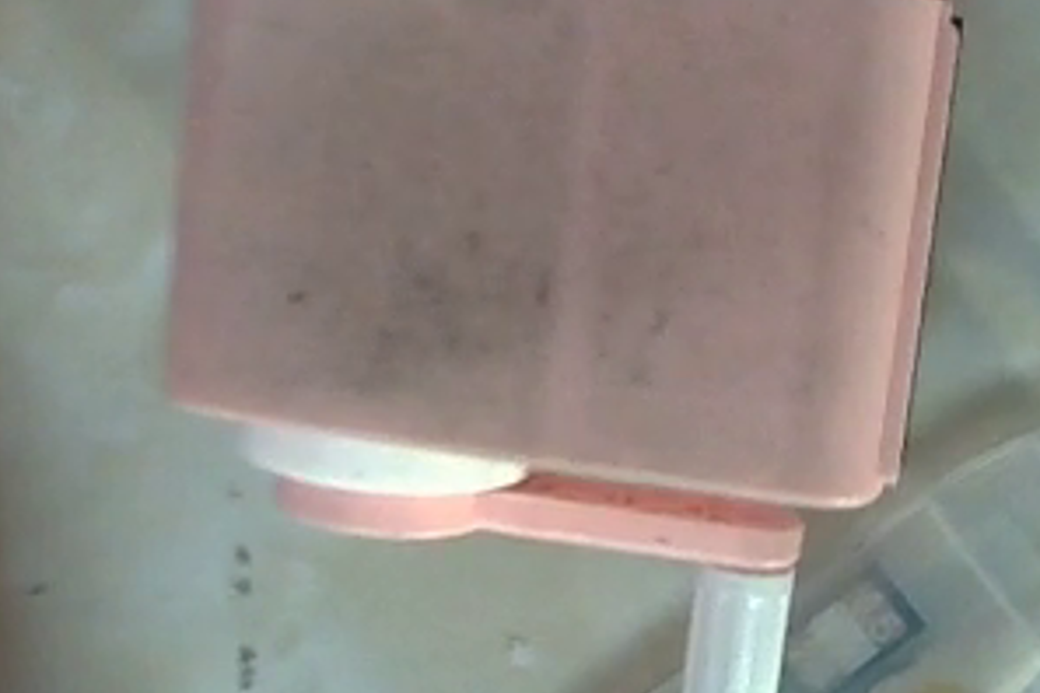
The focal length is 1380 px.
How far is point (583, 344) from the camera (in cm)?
13.1
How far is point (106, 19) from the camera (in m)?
0.197
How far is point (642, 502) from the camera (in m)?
0.155
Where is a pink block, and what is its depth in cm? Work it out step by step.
Pixel: (562, 194)
Edges: (177, 229), (921, 315)
Size in the image = √((921 - 177)² + (315 - 229)²) = 749 px
Real size ≈ 7.4 cm
Distance from the camera = focal length · real size / size in the image = 1380 · 7.4 / 749 = 13.6 cm
